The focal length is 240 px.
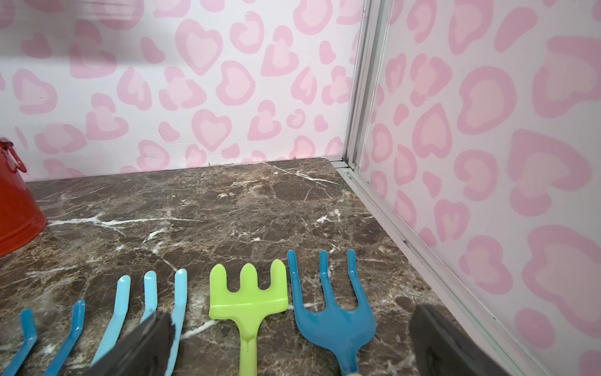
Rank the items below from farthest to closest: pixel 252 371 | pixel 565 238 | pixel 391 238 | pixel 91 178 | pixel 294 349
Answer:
1. pixel 91 178
2. pixel 391 238
3. pixel 565 238
4. pixel 294 349
5. pixel 252 371

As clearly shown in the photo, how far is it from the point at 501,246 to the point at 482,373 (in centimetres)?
28.9

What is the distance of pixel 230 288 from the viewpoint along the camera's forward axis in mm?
245

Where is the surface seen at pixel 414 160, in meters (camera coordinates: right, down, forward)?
(0.183, -0.042, 0.408)

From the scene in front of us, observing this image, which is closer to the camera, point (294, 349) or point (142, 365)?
point (142, 365)

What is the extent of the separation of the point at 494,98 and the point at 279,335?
0.327 meters

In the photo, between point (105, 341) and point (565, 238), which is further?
point (565, 238)

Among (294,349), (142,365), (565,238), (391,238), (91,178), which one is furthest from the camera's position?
(91,178)

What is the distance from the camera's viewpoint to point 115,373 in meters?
0.066

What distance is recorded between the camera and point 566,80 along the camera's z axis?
23.0 cm

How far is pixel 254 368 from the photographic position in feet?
0.582

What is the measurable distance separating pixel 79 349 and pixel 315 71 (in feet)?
1.577

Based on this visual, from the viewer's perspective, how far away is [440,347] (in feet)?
0.283

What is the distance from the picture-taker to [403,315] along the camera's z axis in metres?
0.236

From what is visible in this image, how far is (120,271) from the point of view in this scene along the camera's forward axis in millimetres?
250

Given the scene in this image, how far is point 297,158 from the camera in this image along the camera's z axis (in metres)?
0.539

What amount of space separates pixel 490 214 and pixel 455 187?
2.09 inches

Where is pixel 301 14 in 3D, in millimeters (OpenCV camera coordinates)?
(0, -278, 417)

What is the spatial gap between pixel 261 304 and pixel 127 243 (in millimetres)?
186

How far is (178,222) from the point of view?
1.044ft

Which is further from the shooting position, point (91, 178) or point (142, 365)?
point (91, 178)

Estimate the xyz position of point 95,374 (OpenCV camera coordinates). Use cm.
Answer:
(-5.8, 4.8, 6.4)

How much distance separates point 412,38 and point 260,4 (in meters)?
0.248
